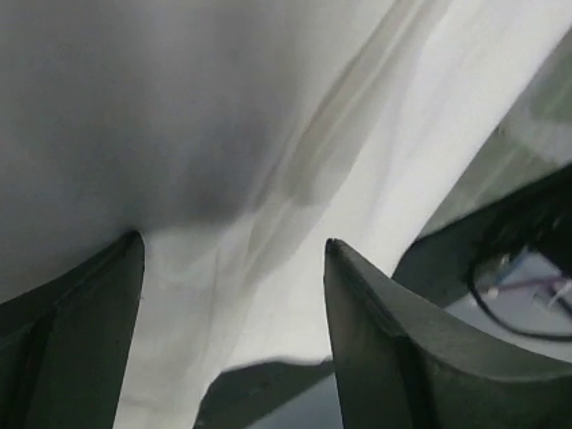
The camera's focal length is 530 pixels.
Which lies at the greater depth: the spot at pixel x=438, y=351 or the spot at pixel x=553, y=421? The spot at pixel x=438, y=351.
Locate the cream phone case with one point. Cream phone case not visible.
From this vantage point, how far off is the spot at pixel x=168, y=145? 13.1 cm.
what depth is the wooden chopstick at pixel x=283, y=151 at Not in frame.
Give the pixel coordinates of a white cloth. x=227, y=60
